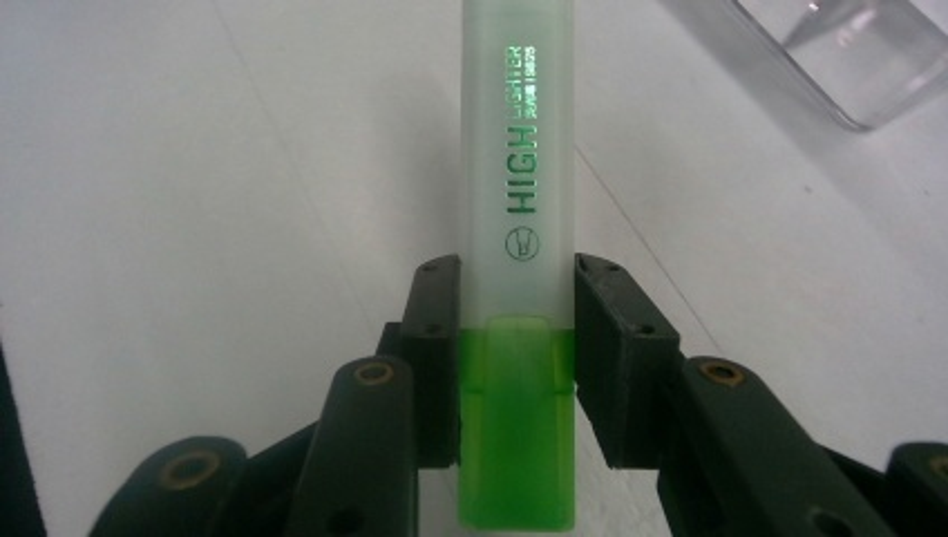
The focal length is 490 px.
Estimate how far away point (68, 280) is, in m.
0.162
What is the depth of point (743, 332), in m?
0.151
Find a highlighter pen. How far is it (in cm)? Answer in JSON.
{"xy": [515, 486], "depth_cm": 7.9}
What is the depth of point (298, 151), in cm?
17.5
